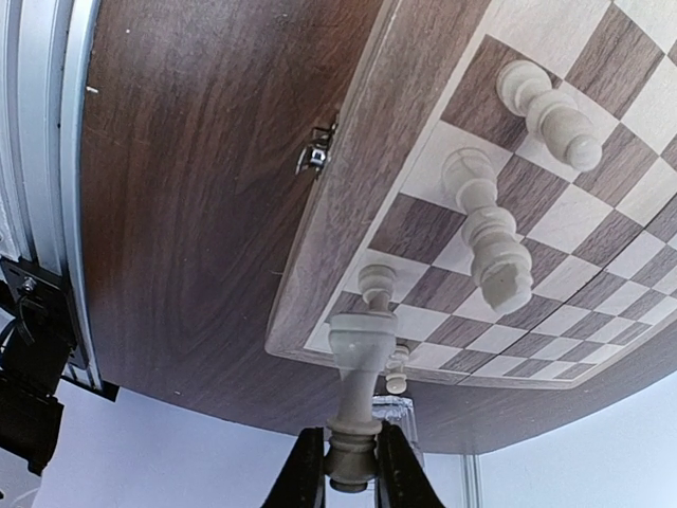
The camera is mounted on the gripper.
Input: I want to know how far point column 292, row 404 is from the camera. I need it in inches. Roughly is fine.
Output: 14
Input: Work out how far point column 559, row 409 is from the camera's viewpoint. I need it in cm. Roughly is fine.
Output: 41
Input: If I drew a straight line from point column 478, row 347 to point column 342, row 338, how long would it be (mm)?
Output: 144
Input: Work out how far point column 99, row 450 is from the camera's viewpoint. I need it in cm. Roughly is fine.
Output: 37
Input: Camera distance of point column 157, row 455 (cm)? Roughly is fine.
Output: 41
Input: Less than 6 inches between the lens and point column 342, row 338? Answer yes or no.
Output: Yes
